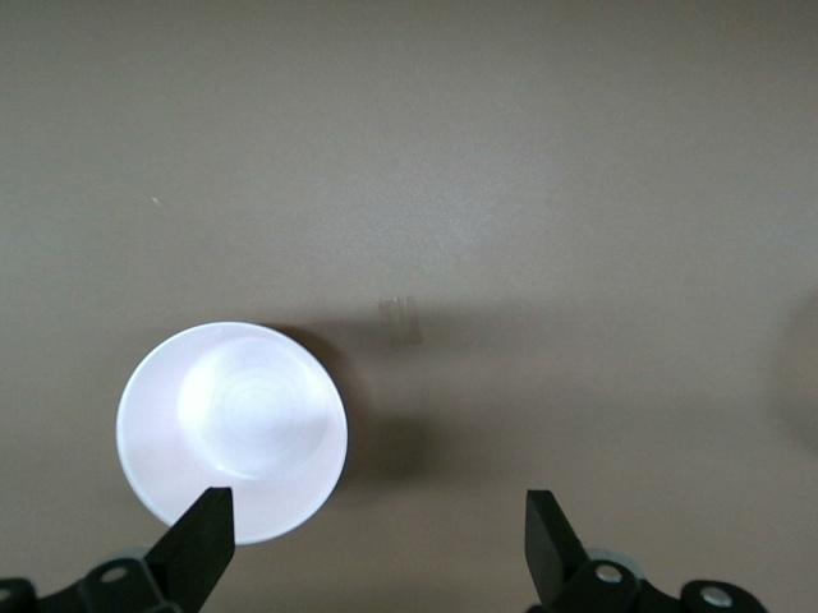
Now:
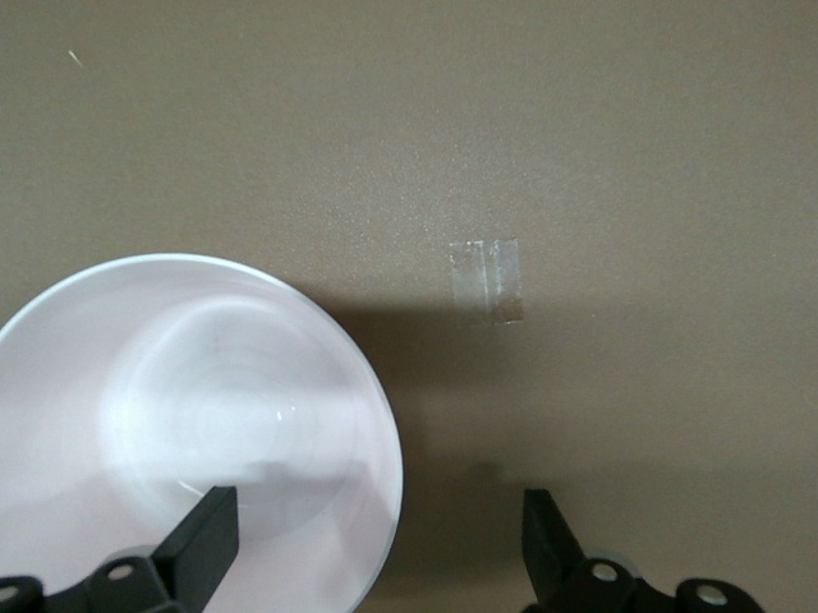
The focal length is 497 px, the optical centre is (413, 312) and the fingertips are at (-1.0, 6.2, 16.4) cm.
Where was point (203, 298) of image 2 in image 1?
[234, 338]
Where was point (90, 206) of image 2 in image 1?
[166, 286]
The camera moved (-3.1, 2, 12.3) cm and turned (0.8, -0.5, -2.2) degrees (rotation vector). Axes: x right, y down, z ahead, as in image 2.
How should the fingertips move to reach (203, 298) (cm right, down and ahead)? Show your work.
Same point in image 1: (234, 338)
Lens distortion: too large to triangulate
Estimated depth ≈ 16.3 cm
Right of the camera = (x - centre x) * depth / focal length = (203 - 413) * 16.3 / 497 = -6.9 cm
Down from the camera = (y - centre y) * depth / focal length = (298 - 312) * 16.3 / 497 = -0.5 cm
Offset = (right, down, depth) - fingertips = (-6.9, -0.5, 16.3) - (-1.0, 6.2, 16.4) = (-5.9, -6.7, -0.1) cm
Between the fingers? no
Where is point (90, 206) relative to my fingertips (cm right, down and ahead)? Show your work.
Same point in image 1: (166, 286)
Lens distortion: small
Without the rotation = (166, 286) rotated by (-0.8, 0.5, 2.2) degrees = (173, 284)
Parallax in x = 173 - 90 = 83 px
Pixels from centre = 173 - 413 = -240 px
Depth = (focal length * move right - pixels from centre * move ahead) / parallax = (497 * (-3.1) - (-240) * 12.3) / 83 = (-1540.7 - (-2952)) / 83 = 1411.3 / 83 = 17.0 cm
Right of the camera ≈ -11.2 cm
Down from the camera ≈ -3.7 cm
Offset = (right, down, depth) - fingertips = (-11.2, -3.7, 17.0) - (-1.0, 6.2, 16.4) = (-10.2, -9.9, 0.6) cm
Between the fingers? no
